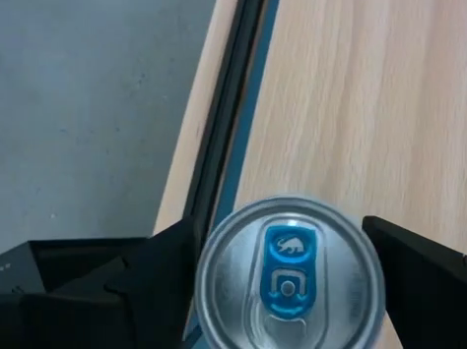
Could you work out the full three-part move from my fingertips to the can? Right: 0.001 meters; down: 0.001 meters; back: 0.025 meters
